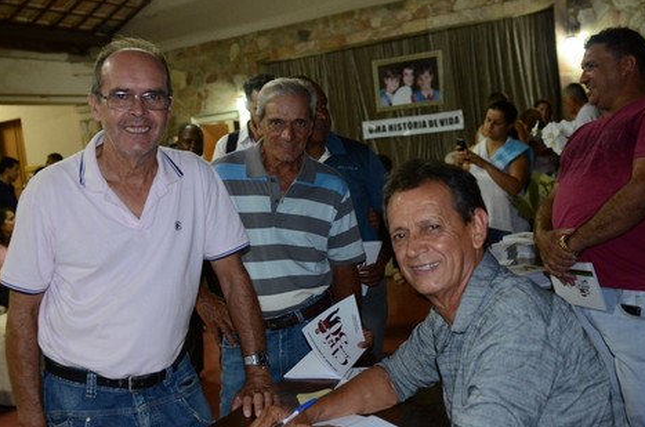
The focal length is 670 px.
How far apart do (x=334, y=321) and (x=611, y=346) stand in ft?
3.62

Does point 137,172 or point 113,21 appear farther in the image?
point 113,21

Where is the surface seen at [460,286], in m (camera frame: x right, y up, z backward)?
(0.32, -0.17, -1.57)

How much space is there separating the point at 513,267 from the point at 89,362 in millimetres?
2669

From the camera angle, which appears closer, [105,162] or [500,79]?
[105,162]

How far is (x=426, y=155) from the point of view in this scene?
9.86 metres

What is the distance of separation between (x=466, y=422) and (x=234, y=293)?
1.03 m

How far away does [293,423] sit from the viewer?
1.66 meters

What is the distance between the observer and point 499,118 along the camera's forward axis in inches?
194

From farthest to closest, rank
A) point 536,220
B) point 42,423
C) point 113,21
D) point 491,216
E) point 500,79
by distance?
point 113,21
point 500,79
point 491,216
point 536,220
point 42,423

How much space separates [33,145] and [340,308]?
1398 cm

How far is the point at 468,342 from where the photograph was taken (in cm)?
144

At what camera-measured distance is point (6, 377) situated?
16.2ft

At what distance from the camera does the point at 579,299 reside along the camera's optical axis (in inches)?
101

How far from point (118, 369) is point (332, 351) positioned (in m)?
0.65

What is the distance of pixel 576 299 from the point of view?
256 centimetres

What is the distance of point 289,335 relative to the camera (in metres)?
2.50

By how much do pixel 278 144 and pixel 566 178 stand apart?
1.18 meters

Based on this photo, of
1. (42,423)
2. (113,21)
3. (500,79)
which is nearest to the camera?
(42,423)

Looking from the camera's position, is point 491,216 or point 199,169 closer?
point 199,169

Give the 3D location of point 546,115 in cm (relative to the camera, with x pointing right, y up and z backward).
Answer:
(272, 119, -833)

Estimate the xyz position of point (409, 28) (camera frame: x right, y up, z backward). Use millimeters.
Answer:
(1218, 2603, -9512)

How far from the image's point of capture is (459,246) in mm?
1545
